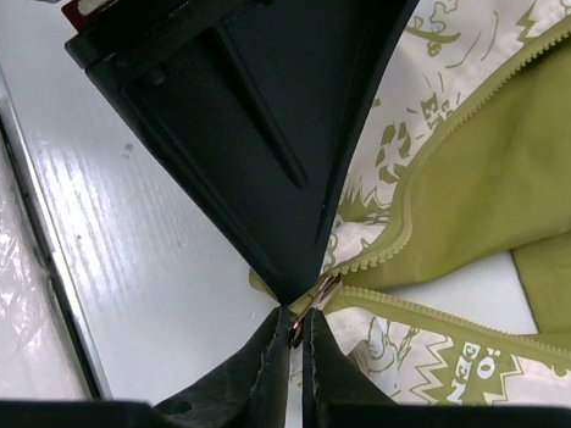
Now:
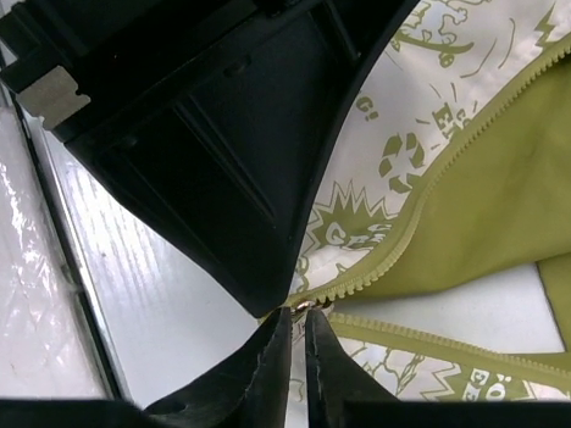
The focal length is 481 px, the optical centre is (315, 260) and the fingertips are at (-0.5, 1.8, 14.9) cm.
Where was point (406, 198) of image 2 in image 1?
[395, 188]
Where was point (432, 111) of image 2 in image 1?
[421, 100]
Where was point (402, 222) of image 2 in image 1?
[397, 210]
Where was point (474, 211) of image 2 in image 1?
[455, 201]
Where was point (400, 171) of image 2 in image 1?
[390, 161]
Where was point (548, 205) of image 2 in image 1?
[526, 193]
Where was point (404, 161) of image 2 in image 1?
[394, 151]
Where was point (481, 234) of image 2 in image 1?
[462, 222]
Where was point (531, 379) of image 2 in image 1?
[518, 354]
